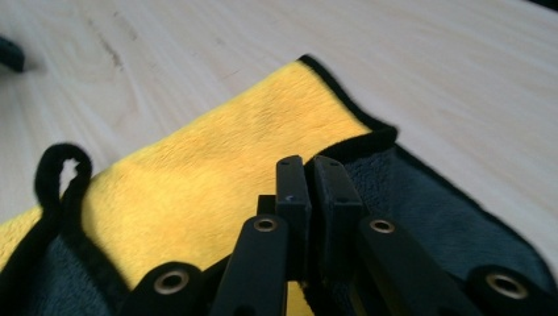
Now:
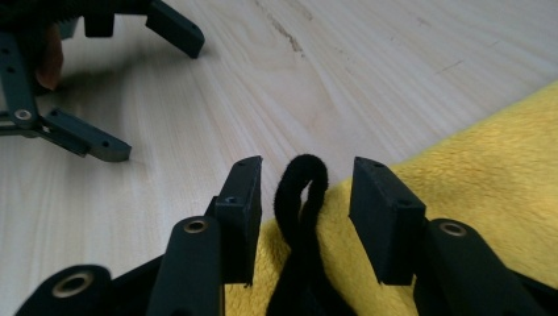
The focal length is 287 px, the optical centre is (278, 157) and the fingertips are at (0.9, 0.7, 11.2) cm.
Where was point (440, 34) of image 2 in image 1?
[229, 51]
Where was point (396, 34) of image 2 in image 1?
[198, 51]
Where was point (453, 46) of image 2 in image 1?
[235, 60]
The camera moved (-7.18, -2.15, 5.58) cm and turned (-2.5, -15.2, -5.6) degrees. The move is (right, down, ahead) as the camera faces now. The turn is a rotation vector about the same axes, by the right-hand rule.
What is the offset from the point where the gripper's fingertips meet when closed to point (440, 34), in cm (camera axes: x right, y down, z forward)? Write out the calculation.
Same point in image 1: (229, 51)
Lens distortion: small
With the camera's turn undone = (229, 51) rotated by (2.5, 15.2, 5.6) degrees = (317, 36)
Disparity in x = 317 - 440 = -123 px
Pixels from centre = 317 - 278 = 39 px
Depth = (focal length * move right - pixels from centre * move ahead) / disparity = (287 * (-7.18) - 39 * 5.58) / (-123) = (-2060.66 - 217.62) / (-123) = -2278.28 / (-123) = 18.5 cm
Right of the camera = (x - centre x) * depth / focal length = (440 - 278) * 18.5 / 287 = 10.4 cm
Down from the camera = (y - centre y) * depth / focal length = (34 - 157) * 18.5 / 287 = -7.9 cm
Offset = (right, down, depth) - fingertips = (10.4, -7.9, 18.5) - (0.9, 0.7, 11.2) = (9.5, -8.6, 7.3) cm
Between the fingers? no
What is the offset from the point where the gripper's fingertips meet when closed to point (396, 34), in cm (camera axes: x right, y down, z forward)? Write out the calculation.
Same point in image 1: (198, 51)
Lens distortion: small
With the camera's turn undone = (198, 51) rotated by (2.5, 15.2, 5.6) degrees = (286, 37)
Disparity in x = 286 - 396 = -110 px
Pixels from centre = 286 - 278 = 8 px
Depth = (focal length * move right - pixels from centre * move ahead) / disparity = (287 * (-7.18) - 8 * 5.58) / (-110) = (-2060.66 - 44.64) / (-110) = -2105.3 / (-110) = 19.1 cm
Right of the camera = (x - centre x) * depth / focal length = (396 - 278) * 19.1 / 287 = 7.9 cm
Down from the camera = (y - centre y) * depth / focal length = (34 - 157) * 19.1 / 287 = -8.2 cm
Offset = (right, down, depth) - fingertips = (7.9, -8.2, 19.1) - (0.9, 0.7, 11.2) = (7.0, -8.9, 7.9) cm
Between the fingers? no
